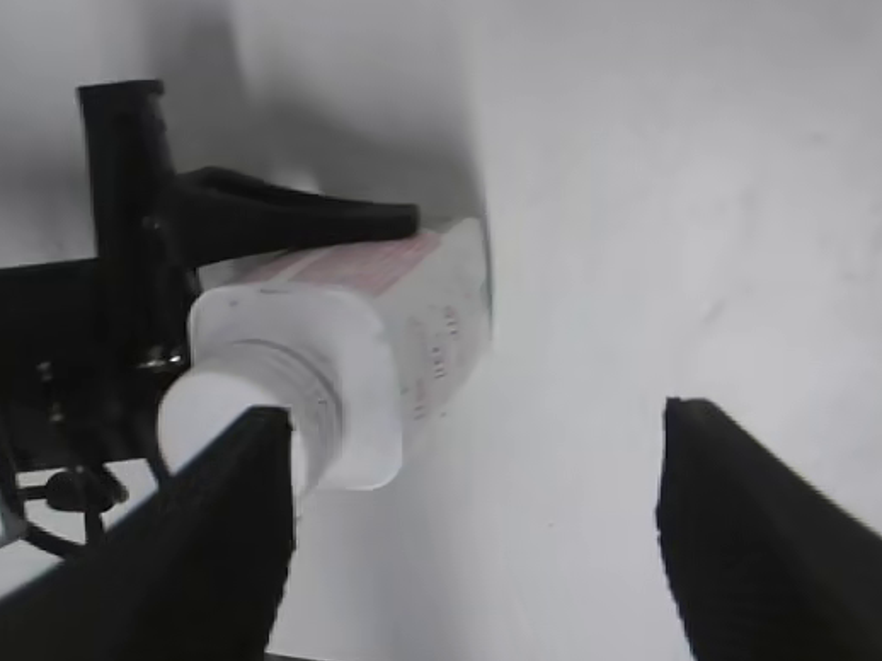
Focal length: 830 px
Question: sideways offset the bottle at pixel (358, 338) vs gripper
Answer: 28 mm to the left.

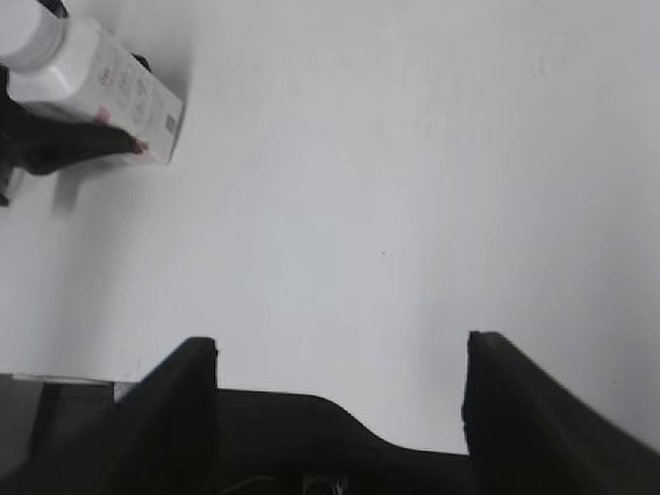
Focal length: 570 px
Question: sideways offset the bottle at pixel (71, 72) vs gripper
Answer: 149 mm to the left.

